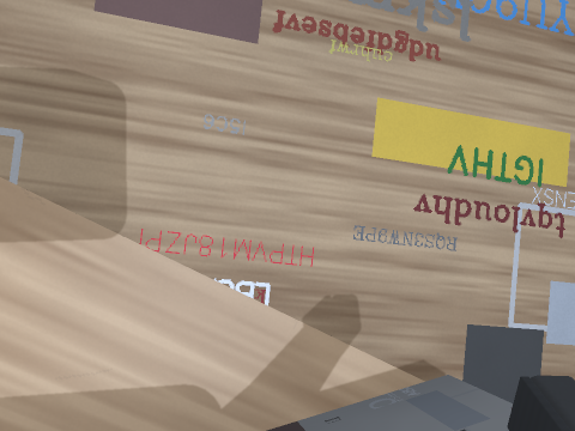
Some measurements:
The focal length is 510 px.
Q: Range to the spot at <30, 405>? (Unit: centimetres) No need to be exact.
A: 13 centimetres
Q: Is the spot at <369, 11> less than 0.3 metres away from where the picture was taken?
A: yes
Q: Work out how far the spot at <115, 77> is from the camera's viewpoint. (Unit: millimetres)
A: 141 millimetres
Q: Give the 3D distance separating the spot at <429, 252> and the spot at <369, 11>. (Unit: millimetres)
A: 80 millimetres
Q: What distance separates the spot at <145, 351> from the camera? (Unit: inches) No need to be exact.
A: 6 inches
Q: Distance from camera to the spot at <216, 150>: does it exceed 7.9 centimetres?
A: yes
